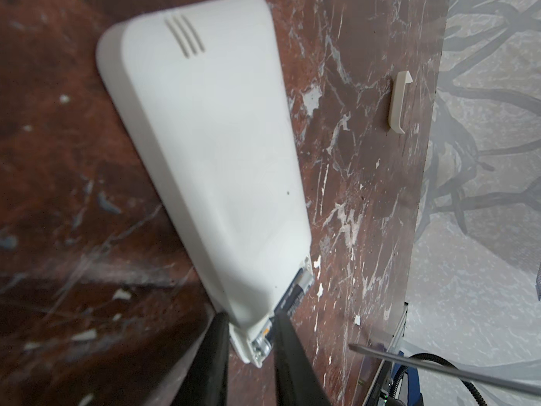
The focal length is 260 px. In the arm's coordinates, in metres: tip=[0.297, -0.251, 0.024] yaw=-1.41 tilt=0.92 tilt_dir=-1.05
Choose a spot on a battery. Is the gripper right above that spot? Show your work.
Battery: pixel (296, 289)
Going straight down, the gripper lands at: (250, 329)
Offset right in the picture ≈ 0.029 m
Offset up in the picture ≈ 0.002 m
Picture right, in the arm's axes = (cos(yaw), sin(yaw)) = (cos(-1.41), sin(-1.41)) = (0.160, -0.987)
Picture up, in the arm's axes = (-sin(yaw), cos(yaw)) = (0.987, 0.160)
Move = offset right × picture right + offset up × picture up = 0.029 × (0.160, -0.987) + 0.002 × (0.987, 0.160) = (0.007, -0.028) m
New position = tip + move = (0.297, -0.251) + (0.007, -0.028) = (0.304, -0.279) m
Length of the move = √(0.007² + (-0.028)²) = 0.029 m
Lined up (within 0.02 m)? 0.029 ≥ 0.02, so no
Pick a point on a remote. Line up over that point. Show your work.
Remote: pixel (211, 150)
Going straight down, the gripper lands at: (250, 329)
Offset right in the picture ≈ -0.017 m
Offset up in the picture ≈ 0.062 m
Picture right, in the arm's axes = (cos(yaw), sin(yaw)) = (cos(-1.41), sin(-1.41)) = (0.160, -0.987)
Picture up, in the arm's axes = (-sin(yaw), cos(yaw)) = (0.987, 0.160)
Move = offset right × picture right + offset up × picture up = -0.017 × (0.160, -0.987) + 0.062 × (0.987, 0.160) = (0.058, 0.027) m
New position = tip + move = (0.297, -0.251) + (0.058, 0.027) = (0.355, -0.224) m
Length of the move = √(0.058² + 0.027²) = 0.064 m
Lined up before moving (within 0.02 m)? 0.064 ≥ 0.02, so no
